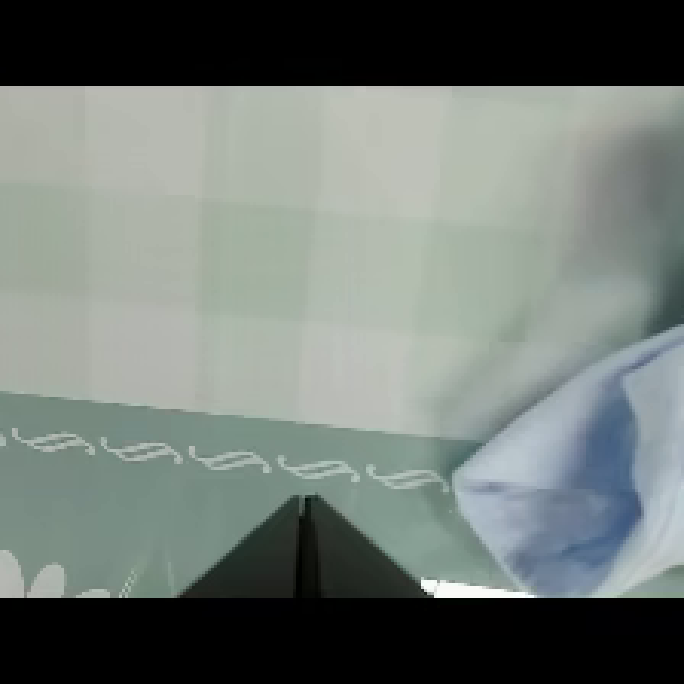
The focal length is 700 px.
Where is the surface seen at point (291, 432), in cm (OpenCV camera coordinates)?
(-0.2, 2.1, 28.3)

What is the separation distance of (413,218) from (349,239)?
0.079 ft

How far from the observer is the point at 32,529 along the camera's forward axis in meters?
0.309

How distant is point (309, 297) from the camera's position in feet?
0.860

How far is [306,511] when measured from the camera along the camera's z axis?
0.181 m

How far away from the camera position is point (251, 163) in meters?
0.247

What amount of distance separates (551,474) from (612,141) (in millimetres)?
122

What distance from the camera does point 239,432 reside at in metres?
0.285

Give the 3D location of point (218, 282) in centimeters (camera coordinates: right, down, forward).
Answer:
(-2.9, -3.7, 26.2)

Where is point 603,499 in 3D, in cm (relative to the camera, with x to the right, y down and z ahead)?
(11.9, 4.7, 27.3)

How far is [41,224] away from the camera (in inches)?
10.14

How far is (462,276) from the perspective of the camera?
0.255 meters

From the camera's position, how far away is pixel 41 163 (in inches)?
9.84

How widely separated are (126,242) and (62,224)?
0.079 feet

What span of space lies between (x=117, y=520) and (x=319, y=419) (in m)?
0.101

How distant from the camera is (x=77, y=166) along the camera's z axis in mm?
250

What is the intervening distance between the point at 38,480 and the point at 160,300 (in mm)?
100

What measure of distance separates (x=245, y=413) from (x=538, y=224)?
13.0 cm
